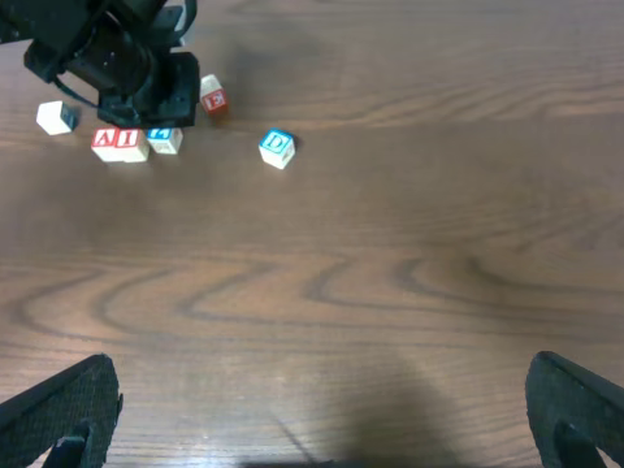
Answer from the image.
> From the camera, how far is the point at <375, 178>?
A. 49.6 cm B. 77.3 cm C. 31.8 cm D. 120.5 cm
A.
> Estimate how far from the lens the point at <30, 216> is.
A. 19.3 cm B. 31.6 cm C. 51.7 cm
C.
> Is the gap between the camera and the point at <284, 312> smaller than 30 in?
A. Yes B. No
A.
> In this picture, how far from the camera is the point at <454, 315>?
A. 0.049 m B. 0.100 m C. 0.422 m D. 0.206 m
C.
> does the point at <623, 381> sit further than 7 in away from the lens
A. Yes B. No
A.
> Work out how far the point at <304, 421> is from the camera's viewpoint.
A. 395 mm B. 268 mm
A.
